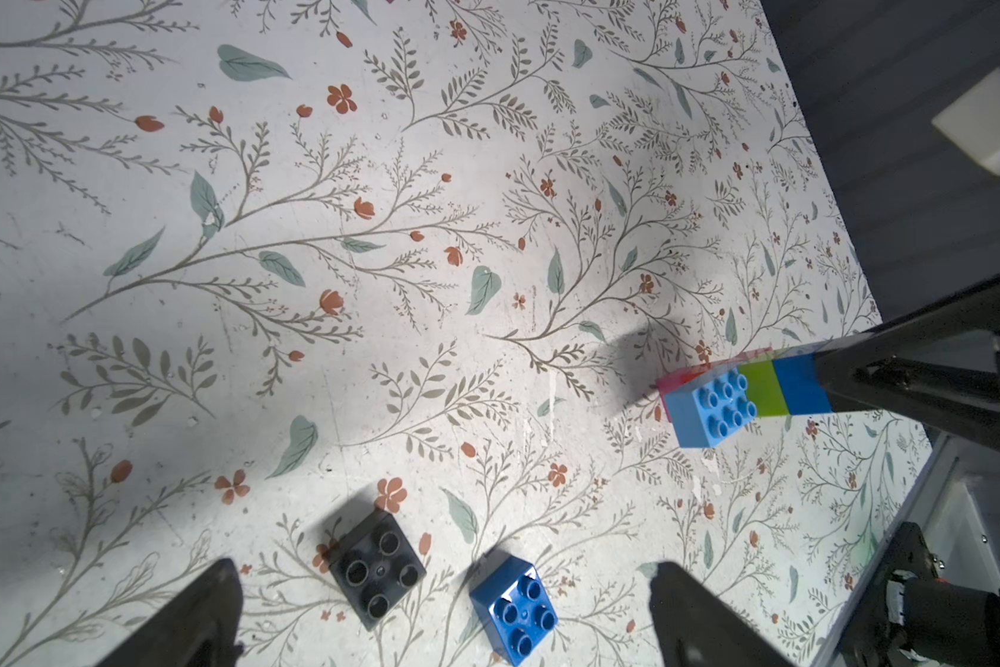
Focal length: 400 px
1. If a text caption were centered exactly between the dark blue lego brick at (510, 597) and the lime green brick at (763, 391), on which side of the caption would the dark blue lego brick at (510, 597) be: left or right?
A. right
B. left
B. left
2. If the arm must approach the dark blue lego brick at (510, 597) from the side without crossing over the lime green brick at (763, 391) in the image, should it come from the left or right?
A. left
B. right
A. left
